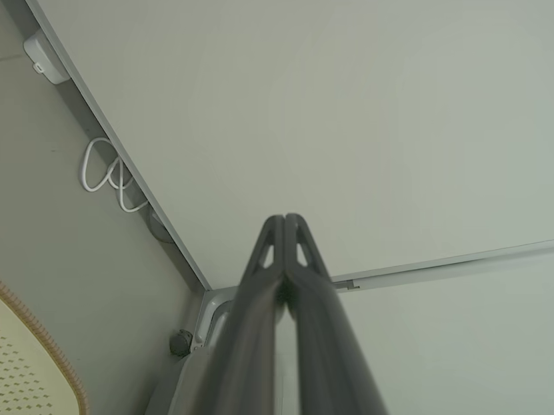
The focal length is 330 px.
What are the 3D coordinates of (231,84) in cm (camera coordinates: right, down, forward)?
(-8.8, -24.3, 63.9)

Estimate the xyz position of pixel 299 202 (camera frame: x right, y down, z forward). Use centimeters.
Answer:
(5.5, -1.3, 78.7)

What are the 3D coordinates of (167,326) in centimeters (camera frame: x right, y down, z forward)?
(-28.9, 31.9, 88.5)

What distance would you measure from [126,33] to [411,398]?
1476 mm

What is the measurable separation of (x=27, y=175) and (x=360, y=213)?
68.7cm

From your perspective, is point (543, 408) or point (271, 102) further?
point (543, 408)

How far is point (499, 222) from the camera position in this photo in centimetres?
76.6

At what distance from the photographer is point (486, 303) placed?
91.8cm

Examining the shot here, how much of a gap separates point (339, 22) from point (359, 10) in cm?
3.7

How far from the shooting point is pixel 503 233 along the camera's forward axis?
0.786 m

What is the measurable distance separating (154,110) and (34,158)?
0.236m

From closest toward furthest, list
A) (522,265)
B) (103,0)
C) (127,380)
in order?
(103,0) → (127,380) → (522,265)

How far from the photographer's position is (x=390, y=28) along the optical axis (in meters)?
0.557

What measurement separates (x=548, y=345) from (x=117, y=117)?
4.613 ft

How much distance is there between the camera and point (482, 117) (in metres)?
0.628

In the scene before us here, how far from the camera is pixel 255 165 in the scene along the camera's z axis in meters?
0.739

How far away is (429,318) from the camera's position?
38.62 inches

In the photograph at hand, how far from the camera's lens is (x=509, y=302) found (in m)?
0.904

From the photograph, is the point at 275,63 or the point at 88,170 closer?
the point at 275,63

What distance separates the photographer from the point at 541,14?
1.689 feet

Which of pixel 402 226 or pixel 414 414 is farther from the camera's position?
pixel 414 414

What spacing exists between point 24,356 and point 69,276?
0.248 m

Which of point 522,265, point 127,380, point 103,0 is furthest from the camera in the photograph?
point 522,265
